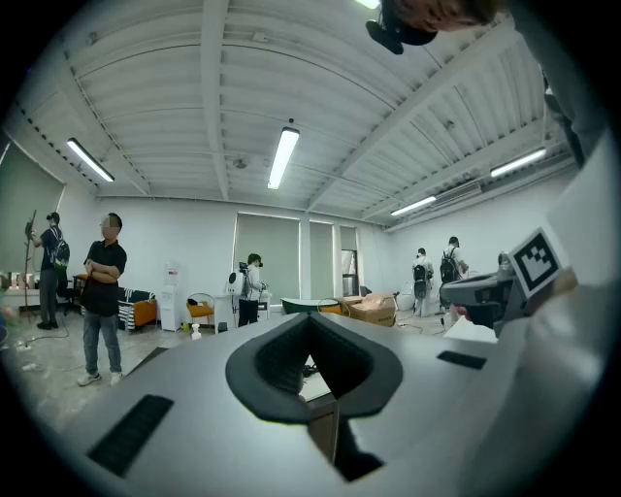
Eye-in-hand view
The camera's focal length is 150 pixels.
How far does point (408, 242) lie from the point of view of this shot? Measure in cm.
415.5 centimetres
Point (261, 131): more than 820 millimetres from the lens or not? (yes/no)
yes
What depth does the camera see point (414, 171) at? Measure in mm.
2206 millimetres
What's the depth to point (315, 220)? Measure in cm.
394.8 centimetres
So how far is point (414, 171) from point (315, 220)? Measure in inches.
102.3 inches
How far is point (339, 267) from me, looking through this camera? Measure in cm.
392.2 centimetres
